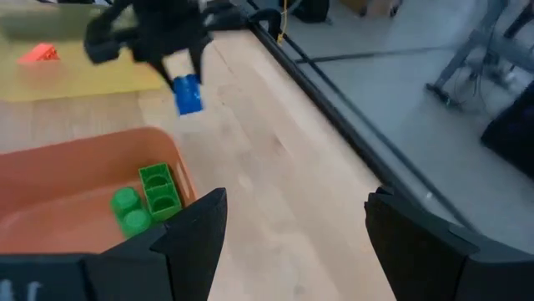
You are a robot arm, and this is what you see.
- In the camera image, does the small green block at pixel x=163, y=203 fail to be on the gripper's right?
[A] yes [B] no
- A
- Trimming the picture strip by strip from its top, does the blue block at pixel x=188, y=99 survive longer than the small green block at pixel x=163, y=203?
[A] yes [B] no
- B
- Shifting the gripper to the camera's left: is that moving closer to the small green block at pixel x=163, y=203?
[A] yes [B] no
- A
- In a NumPy image array indexed as img[row, col] with row 0 at the top, is the row index of the blue block at pixel x=188, y=99 larger than that of the small green block at pixel x=163, y=203?
[A] yes [B] no
- B
